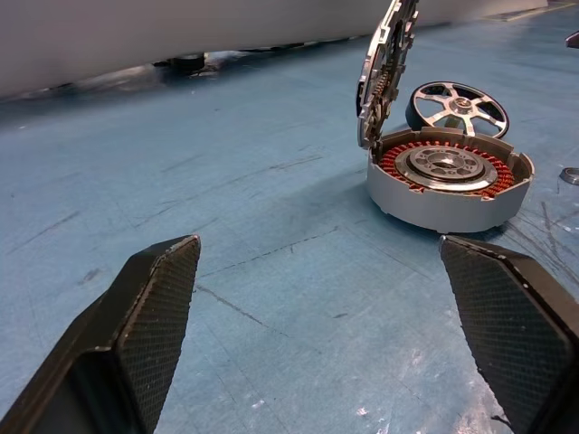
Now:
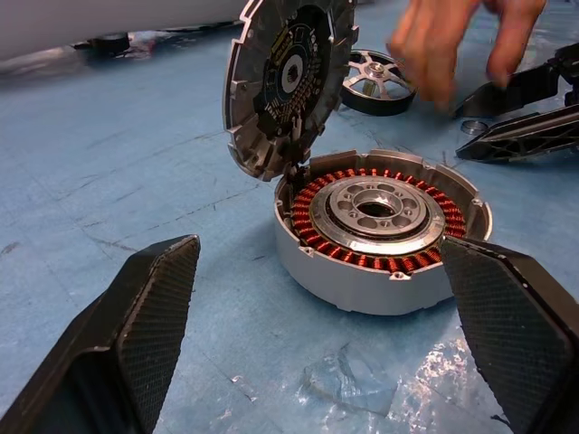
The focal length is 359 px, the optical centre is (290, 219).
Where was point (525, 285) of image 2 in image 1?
on the gripper
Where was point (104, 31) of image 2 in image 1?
[183, 51]
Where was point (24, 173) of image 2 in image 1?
[106, 194]
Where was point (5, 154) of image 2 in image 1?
[90, 172]
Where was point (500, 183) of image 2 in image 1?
out of view
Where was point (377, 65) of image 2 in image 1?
[464, 100]
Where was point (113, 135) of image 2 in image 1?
[189, 159]
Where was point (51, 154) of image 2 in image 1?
[130, 175]
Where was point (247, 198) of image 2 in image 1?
[326, 242]
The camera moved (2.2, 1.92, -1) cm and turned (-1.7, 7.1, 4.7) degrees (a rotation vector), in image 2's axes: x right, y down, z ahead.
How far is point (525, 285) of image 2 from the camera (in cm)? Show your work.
Same point in image 1: it moves with the camera, so can't triangulate
Depth by eye ~ 7.0 cm
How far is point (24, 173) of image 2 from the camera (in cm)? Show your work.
Same point in image 1: (106, 194)
Lens distortion: small
Without the rotation = (106, 194) rotated by (1.7, -7.1, -4.7) degrees = (43, 199)
Disparity in y = 199 - 173 = 26 px
Pixels from centre = 199 - 219 = -20 px
Depth = (focal length * move down - pixels from centre * move ahead) / disparity = (359 * 1.92 - (-20) * (-1)) / 26 = (689.28 - 20) / 26 = 669.28 / 26 = 25.7 cm
